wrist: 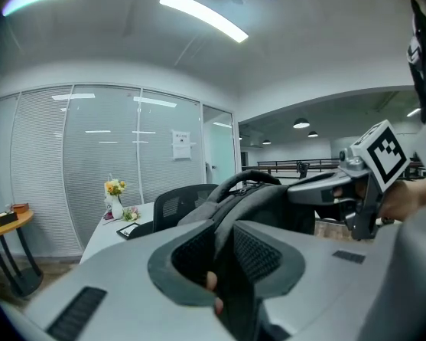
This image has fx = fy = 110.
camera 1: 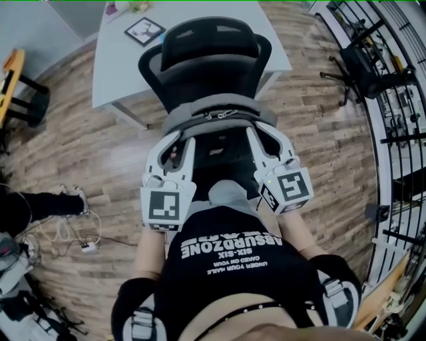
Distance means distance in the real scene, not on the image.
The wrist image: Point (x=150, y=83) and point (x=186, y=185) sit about 1.80 m from each other.
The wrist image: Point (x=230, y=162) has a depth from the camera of 2.65 m.
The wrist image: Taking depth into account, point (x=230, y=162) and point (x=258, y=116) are 1.24 m apart.
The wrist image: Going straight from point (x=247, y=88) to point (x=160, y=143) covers 2.36 m.
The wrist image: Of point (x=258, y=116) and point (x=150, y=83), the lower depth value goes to point (x=150, y=83).
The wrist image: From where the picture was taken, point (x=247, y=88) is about 2.32 m away.
